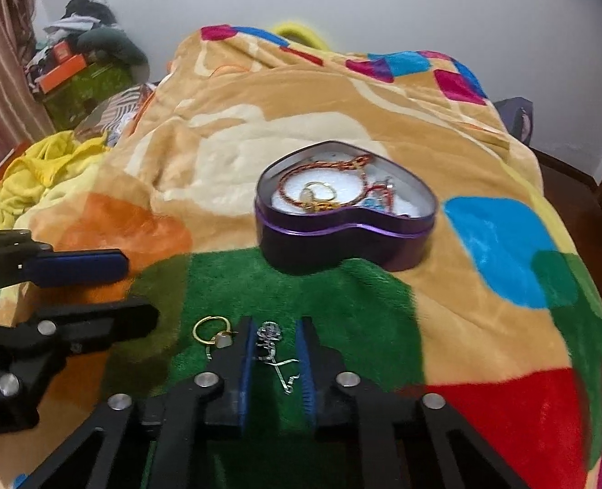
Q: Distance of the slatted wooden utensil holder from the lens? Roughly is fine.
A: I can't spot any slatted wooden utensil holder.
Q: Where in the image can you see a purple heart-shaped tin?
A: [344, 238]
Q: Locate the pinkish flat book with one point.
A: The camera can't see the pinkish flat book from here.
